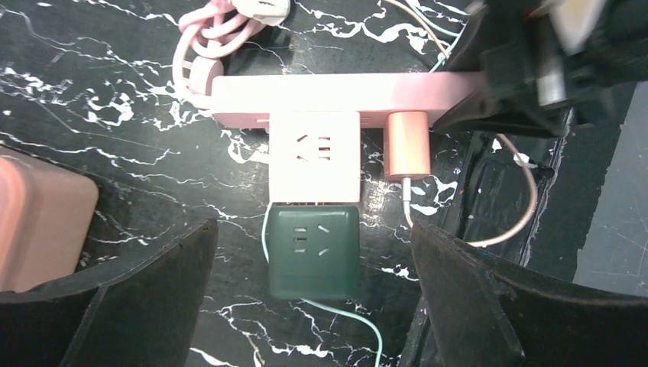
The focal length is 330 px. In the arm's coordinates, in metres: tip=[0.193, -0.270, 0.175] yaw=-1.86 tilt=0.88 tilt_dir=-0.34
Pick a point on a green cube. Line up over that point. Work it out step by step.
Green cube: at (313, 231)
Going straight down, the gripper lands at: (307, 214)
Offset right in the picture ≈ 0.004 m
Offset up in the picture ≈ -0.011 m
Picture right, in the arm's axes = (cos(yaw), sin(yaw)) = (cos(-1.86), sin(-1.86)) = (-0.285, -0.958)
Picture up, in the arm's axes = (-sin(yaw), cos(yaw)) = (0.958, -0.285)
Move = offset right · picture right + offset up · picture up = 0.004 · (-0.285, -0.958) + (-0.011) · (0.958, -0.285) = (-0.012, -0.001) m
Goal = tip + move = (0.193, -0.270) + (-0.012, -0.001) = (0.181, -0.271) m
Length of the move = √((-0.012)² + (-0.001)²) = 0.012 m
Lined up already (within 0.02 m)? 0.012 < 0.02, so yes
